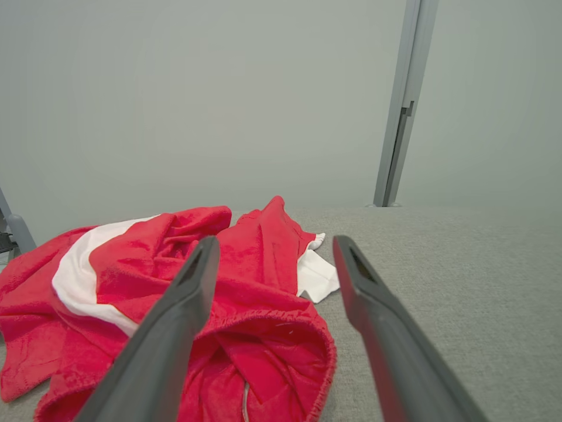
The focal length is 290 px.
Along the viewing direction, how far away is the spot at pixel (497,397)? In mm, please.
192 mm.
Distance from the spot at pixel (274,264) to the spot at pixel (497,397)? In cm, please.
18.3 cm.
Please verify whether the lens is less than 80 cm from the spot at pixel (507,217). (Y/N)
Y.
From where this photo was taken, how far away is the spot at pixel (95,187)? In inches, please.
28.1 in.
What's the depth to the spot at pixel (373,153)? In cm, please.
70.8 cm.
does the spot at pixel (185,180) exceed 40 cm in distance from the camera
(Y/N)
Y.
